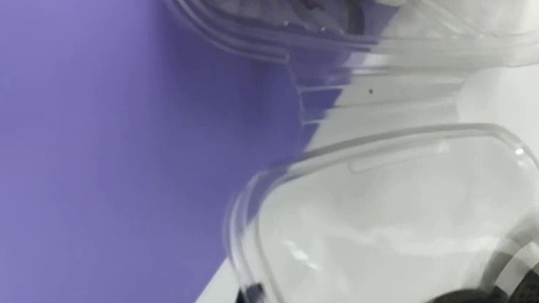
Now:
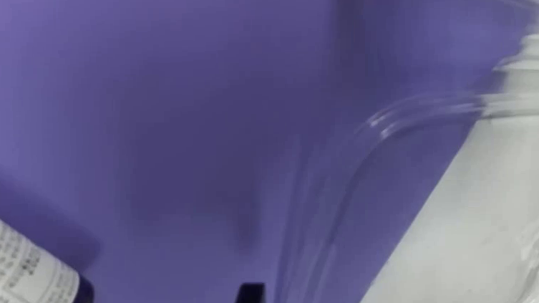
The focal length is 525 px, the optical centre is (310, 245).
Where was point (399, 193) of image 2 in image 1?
[248, 182]
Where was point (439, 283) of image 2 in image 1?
[301, 256]
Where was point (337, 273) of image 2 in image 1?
[192, 247]
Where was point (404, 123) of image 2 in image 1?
[245, 124]
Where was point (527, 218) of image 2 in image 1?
[390, 202]
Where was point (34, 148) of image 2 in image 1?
out of view
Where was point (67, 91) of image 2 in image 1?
out of view
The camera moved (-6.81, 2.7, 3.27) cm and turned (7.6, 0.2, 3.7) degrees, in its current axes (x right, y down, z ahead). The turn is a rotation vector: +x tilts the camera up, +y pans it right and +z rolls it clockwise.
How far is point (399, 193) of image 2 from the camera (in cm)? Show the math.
Same point in image 1: (248, 182)
Lens distortion: small
Without the rotation = (248, 182) rotated by (-7.6, -0.2, -3.7) degrees = (245, 256)
Shift in x = 245 - 399 = -154 px
Pixels from centre = 245 - 310 = -65 px
Depth = (focal length * move right - pixels from centre * move ahead) / shift = (525 * (-6.81) - (-65) * 3.27) / (-154) = (-3575.25 - (-212.55)) / (-154) = -3362.7 / (-154) = 21.8 cm
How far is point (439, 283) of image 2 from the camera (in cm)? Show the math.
Same point in image 1: (301, 256)
Lens distortion: small
Without the rotation = (301, 256) rotated by (-7.6, -0.2, -3.7) degrees = (302, 327)
Shift in x = 302 - 439 = -137 px
Pixels from centre = 302 - 310 = -8 px
Depth = (focal length * move right - pixels from centre * move ahead) / shift = (525 * (-6.81) - (-8) * 3.27) / (-137) = (-3575.25 - (-26.16)) / (-137) = -3549.09 / (-137) = 25.9 cm
